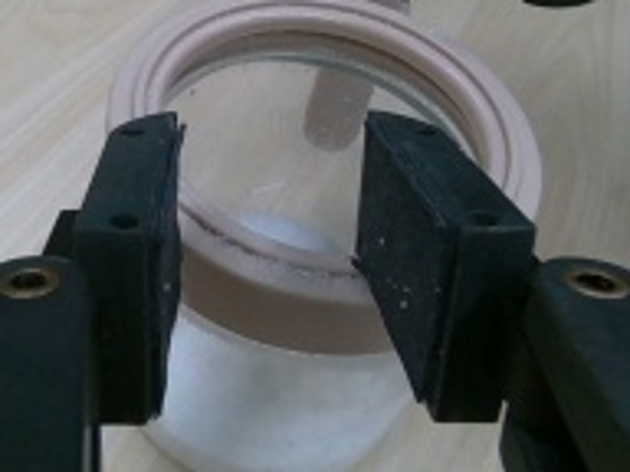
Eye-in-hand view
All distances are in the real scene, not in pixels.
- Euclidean point 34,453–point 444,358: 0.048m.
- foreground pick, point 34,162 vs point 34,453: Point 34,453.
- nearer item, point 444,358 vs point 283,27: Point 444,358.
- closer to camera (point 536,378 vs point 306,470): Point 536,378.
- point 333,434 distance from viewpoint: 0.161m.
